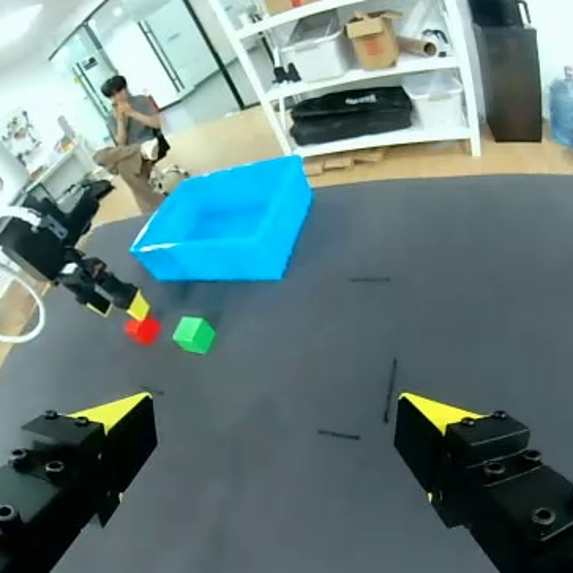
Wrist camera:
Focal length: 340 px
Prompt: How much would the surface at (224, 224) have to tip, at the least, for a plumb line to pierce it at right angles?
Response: 4°

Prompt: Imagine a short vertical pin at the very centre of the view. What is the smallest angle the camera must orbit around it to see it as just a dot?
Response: 46°

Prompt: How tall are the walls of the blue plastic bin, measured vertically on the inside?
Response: 73 mm

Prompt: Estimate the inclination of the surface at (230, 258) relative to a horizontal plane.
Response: 86°

